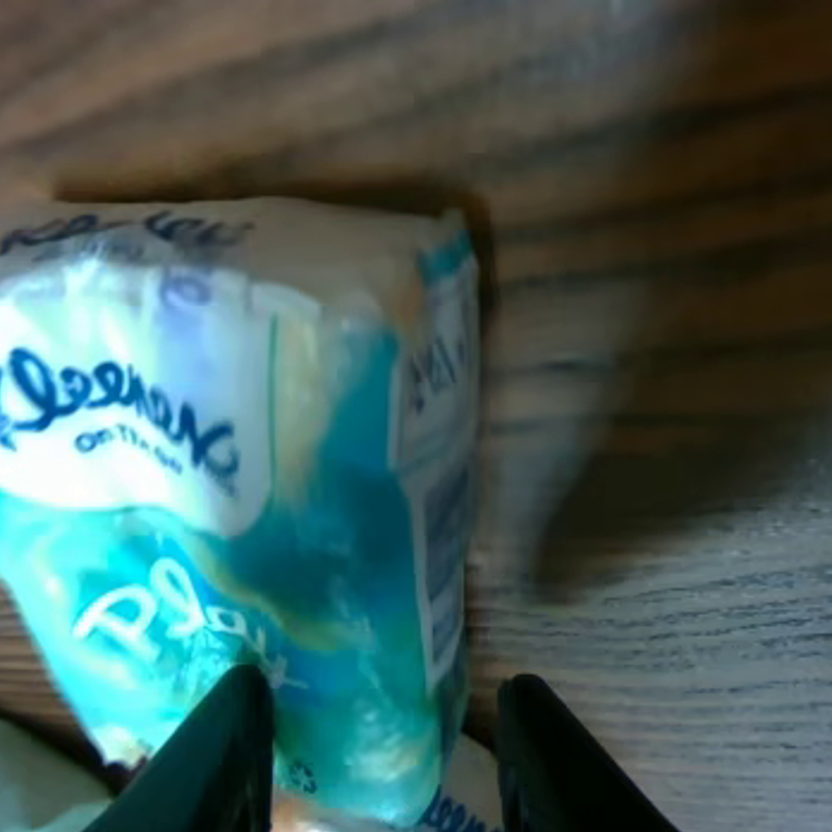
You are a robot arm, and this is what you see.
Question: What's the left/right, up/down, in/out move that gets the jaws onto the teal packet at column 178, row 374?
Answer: 2.0 cm left / 4.7 cm up / 0.8 cm back

